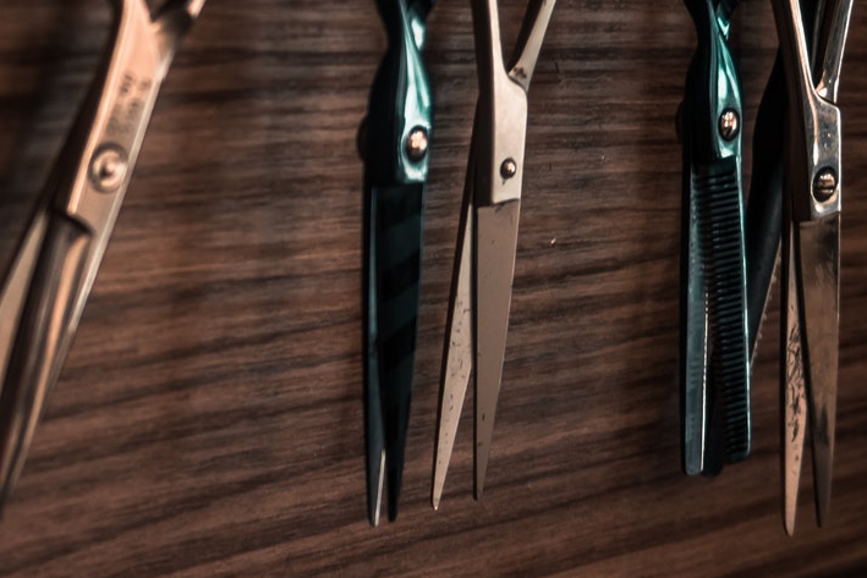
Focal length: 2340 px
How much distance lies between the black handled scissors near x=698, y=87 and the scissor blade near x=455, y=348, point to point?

I get 7.6cm.

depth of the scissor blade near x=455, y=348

Roughly 46.6cm from the viewpoint.

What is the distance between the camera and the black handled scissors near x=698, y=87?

I'd estimate 48.3cm.

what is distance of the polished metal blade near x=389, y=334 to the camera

Around 45.0cm.

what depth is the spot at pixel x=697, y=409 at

49.5cm from the camera.

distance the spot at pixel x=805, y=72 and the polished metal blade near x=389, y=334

roughly 11.4cm

